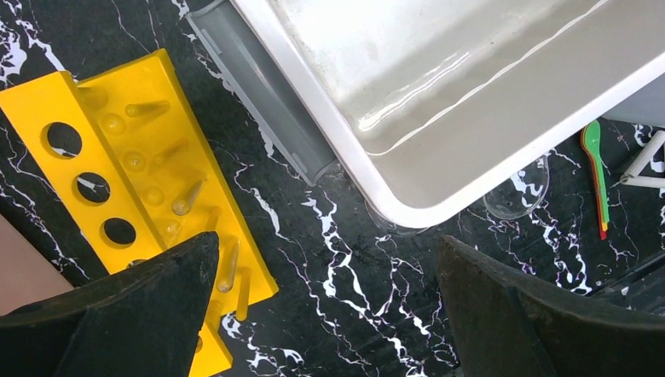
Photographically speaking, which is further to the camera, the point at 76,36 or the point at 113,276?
the point at 76,36

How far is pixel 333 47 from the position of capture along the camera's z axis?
0.30 m

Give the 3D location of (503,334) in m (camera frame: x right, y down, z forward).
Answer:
(0.043, 0.037, 0.091)

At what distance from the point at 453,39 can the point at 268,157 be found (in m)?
0.19

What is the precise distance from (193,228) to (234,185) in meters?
0.05

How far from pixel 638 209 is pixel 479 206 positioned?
0.19 m

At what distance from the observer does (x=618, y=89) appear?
0.643ft

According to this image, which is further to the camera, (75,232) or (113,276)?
(75,232)

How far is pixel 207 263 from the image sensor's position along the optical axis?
0.453ft

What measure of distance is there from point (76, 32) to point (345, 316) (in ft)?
1.13

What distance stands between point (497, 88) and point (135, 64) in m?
0.28

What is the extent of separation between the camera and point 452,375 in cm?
43.6

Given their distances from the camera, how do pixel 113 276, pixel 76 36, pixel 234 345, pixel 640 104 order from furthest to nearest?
pixel 234 345 > pixel 640 104 > pixel 76 36 > pixel 113 276

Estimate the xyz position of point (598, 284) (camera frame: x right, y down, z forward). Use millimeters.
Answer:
(314, 113, 428)

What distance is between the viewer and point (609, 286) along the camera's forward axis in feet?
1.42

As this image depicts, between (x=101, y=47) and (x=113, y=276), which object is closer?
(x=113, y=276)

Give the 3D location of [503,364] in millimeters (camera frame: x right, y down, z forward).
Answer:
(43, 44, 91)

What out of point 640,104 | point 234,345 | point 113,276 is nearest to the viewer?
point 113,276

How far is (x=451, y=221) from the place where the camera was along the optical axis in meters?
0.37

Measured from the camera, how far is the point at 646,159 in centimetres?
37.0

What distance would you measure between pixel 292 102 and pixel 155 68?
6.09 inches

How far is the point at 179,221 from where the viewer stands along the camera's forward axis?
304 mm

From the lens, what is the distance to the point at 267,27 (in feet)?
0.53
